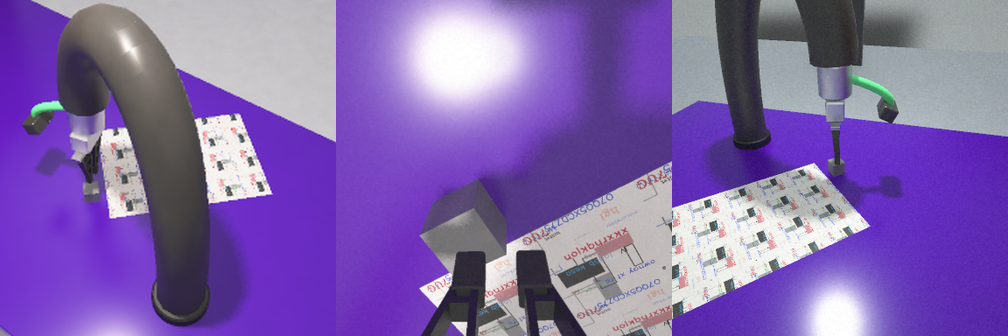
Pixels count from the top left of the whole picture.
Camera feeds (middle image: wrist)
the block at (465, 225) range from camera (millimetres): 128
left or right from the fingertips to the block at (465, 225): left
